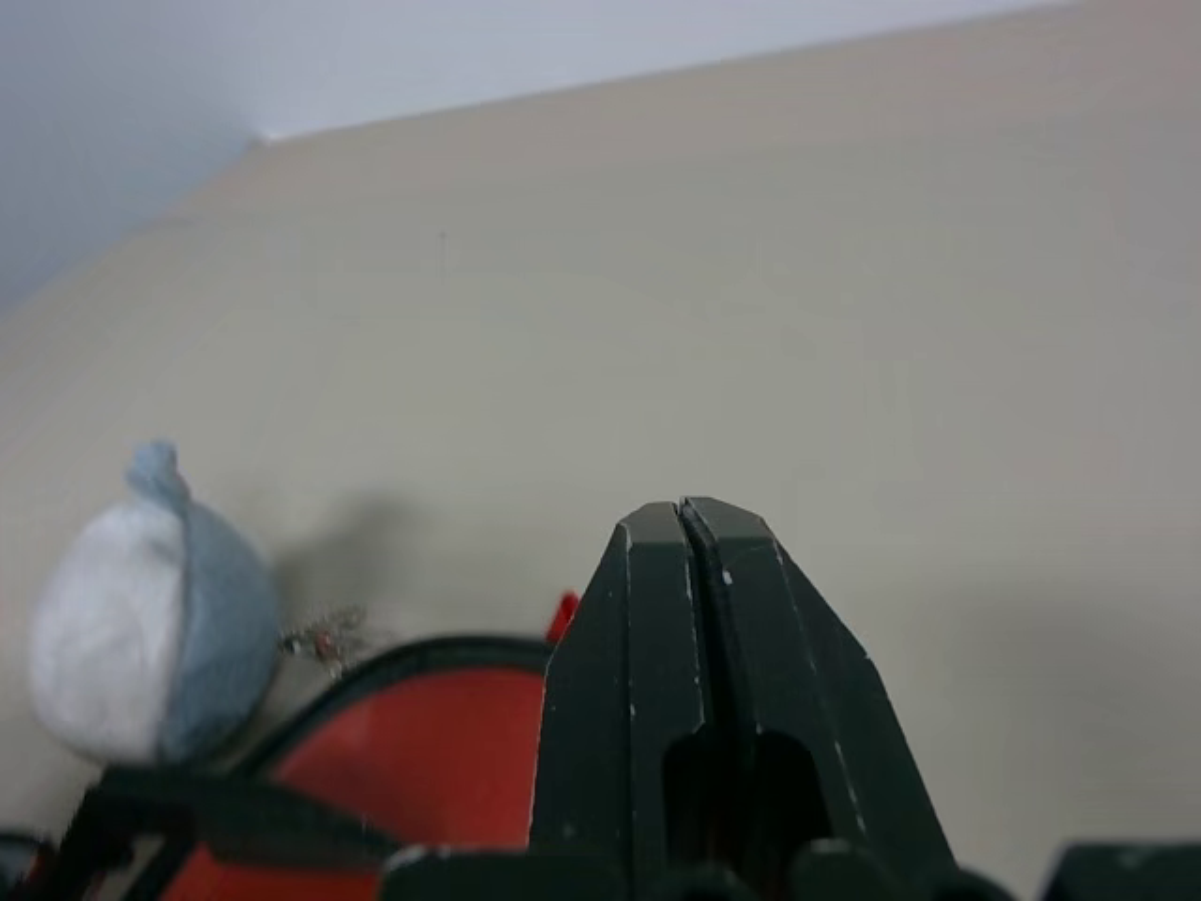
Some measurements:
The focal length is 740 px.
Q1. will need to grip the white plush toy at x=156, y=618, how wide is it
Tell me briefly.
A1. 74 mm, roughly.

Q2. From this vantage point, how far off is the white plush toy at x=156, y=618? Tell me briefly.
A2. Depth: 221 mm.

